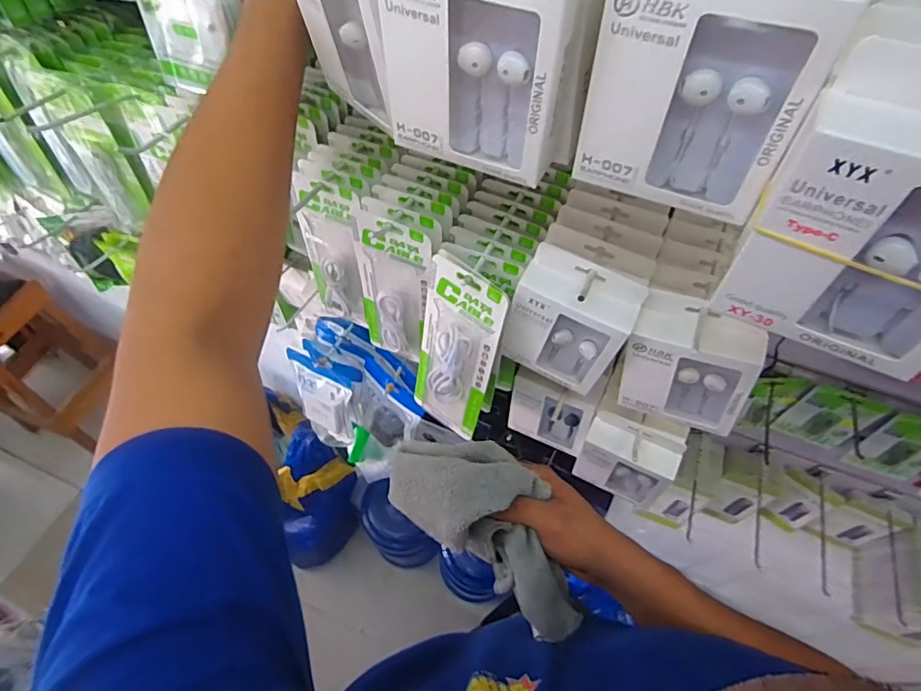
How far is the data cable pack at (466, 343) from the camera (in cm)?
46.5
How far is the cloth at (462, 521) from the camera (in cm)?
41.7
